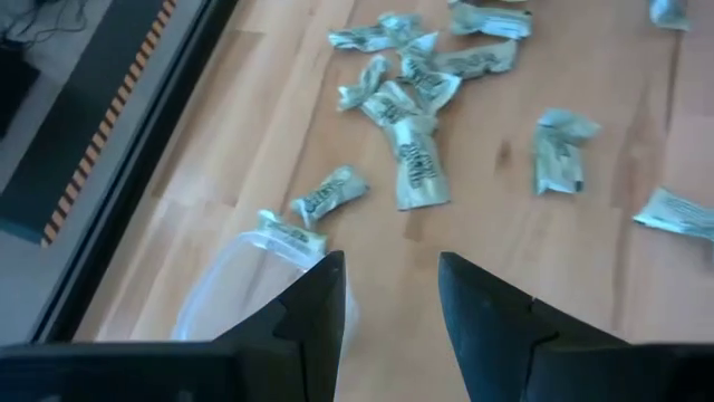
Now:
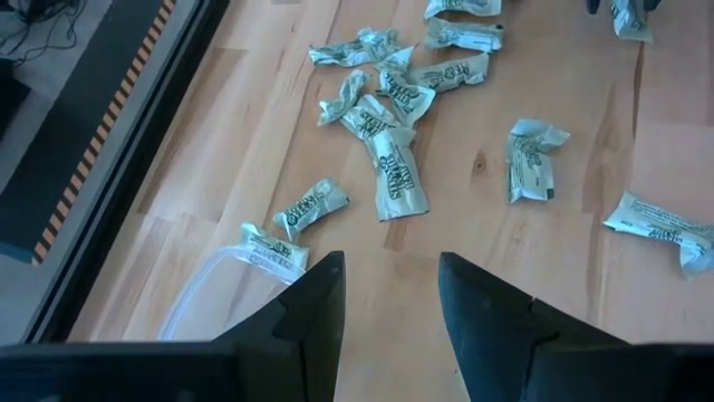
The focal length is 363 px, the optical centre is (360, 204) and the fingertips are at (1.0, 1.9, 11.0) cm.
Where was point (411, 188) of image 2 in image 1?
[433, 177]
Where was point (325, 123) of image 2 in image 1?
[344, 109]
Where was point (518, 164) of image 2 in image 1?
[545, 155]
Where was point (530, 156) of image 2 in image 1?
[558, 147]
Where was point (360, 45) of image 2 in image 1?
[382, 30]
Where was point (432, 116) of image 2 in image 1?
[455, 104]
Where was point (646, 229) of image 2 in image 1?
[679, 225]
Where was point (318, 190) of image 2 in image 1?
[337, 177]
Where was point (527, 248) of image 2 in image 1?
[552, 242]
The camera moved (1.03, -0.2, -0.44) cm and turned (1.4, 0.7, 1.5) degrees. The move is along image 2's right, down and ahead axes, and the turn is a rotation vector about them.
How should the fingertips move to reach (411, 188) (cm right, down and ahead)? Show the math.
In image 1: (433, 177)
Lens distortion: small
Corrected for the turn = (433, 177) rotated by (-1.4, -0.7, -1.5) degrees = (428, 184)
Disparity in x = 428 - 411 = 17 px
Pixels from centre = 428 - 360 = 68 px
Depth = (focal length * move right - pixels from centre * move ahead) / disparity = (363 * 1.03 - 68 * (-0.44)) / 17 = (373.89 - (-29.92)) / 17 = 403.81 / 17 = 23.8 cm
Right of the camera = (x - centre x) * depth / focal length = (411 - 360) * 23.8 / 363 = 3.3 cm
Down from the camera = (y - centre y) * depth / focal length = (188 - 204) * 23.8 / 363 = -1.0 cm
Offset = (right, down, depth) - fingertips = (3.3, -1.0, 23.8) - (1.0, 1.9, 11.0) = (2.3, -2.9, 12.8) cm
Between the fingers? no
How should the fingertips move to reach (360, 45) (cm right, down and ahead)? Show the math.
In image 1: (382, 30)
Lens distortion: small
Corrected for the turn = (382, 30) rotated by (-1.4, -0.7, -1.5) degrees = (373, 40)
Disparity in x = 373 - 360 = 13 px
Pixels from centre = 373 - 360 = 13 px
Depth = (focal length * move right - pixels from centre * move ahead) / disparity = (363 * 1.03 - 13 * (-0.44)) / 13 = (373.89 - (-5.72)) / 13 = 379.61 / 13 = 29.2 cm
Right of the camera = (x - centre x) * depth / focal length = (360 - 360) * 29.2 / 363 = 0.0 cm
Down from the camera = (y - centre y) * depth / focal length = (45 - 204) * 29.2 / 363 = -12.8 cm
Offset = (right, down, depth) - fingertips = (0.0, -12.8, 29.2) - (1.0, 1.9, 11.0) = (-1.0, -14.7, 18.2) cm
Between the fingers? no
